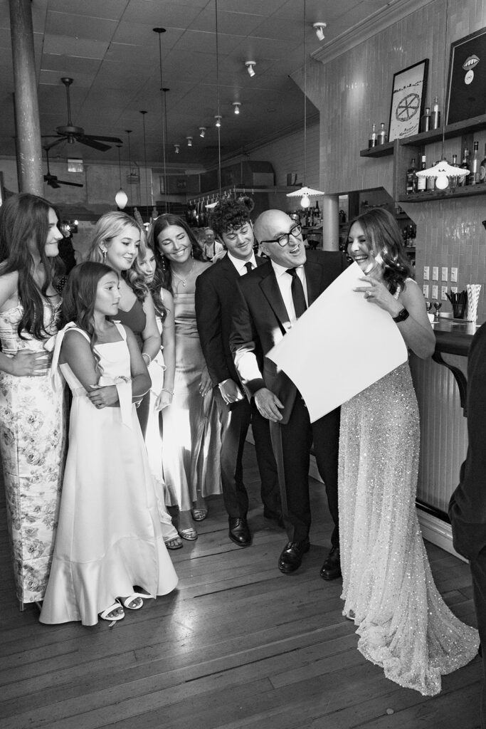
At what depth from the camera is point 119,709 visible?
2.11 m

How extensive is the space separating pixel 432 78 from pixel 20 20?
3.85 meters

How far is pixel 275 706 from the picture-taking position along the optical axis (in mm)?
2104

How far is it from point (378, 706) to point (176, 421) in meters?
1.96

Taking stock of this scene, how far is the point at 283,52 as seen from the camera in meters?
7.39

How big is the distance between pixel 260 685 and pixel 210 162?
1603 centimetres

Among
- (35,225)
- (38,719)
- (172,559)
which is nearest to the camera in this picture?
(38,719)

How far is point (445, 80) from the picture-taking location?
5.67m

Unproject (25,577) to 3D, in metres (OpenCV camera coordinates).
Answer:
(-0.98, 0.95, 2.68)

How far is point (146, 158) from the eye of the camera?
51.5 ft

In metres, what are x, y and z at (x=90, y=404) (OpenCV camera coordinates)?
(-0.66, 0.17, 2.56)

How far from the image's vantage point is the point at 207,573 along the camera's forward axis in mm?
3082

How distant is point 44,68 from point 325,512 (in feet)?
23.5

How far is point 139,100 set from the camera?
32.0ft

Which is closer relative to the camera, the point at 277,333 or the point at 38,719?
the point at 38,719

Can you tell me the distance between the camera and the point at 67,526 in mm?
2580

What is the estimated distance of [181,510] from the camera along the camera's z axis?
140 inches

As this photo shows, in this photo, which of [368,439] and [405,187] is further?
[405,187]

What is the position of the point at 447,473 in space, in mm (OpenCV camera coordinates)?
(1068, 569, 3113)

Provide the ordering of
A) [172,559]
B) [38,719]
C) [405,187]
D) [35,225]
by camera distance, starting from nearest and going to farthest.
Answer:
[38,719] → [35,225] → [172,559] → [405,187]

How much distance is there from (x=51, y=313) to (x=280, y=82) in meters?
7.27

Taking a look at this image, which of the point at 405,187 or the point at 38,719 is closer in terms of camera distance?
the point at 38,719

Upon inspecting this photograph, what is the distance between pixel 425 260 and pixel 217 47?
11.6ft
